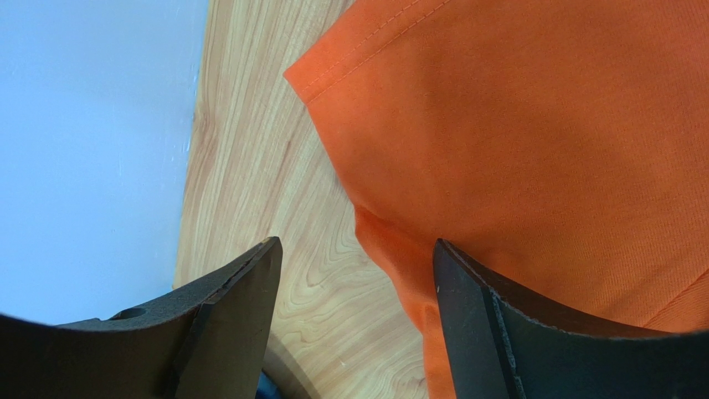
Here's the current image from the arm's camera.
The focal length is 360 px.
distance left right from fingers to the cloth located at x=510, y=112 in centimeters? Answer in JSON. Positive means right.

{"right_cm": 5.0}

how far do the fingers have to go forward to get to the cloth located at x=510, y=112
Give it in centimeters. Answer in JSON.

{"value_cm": 1.7}

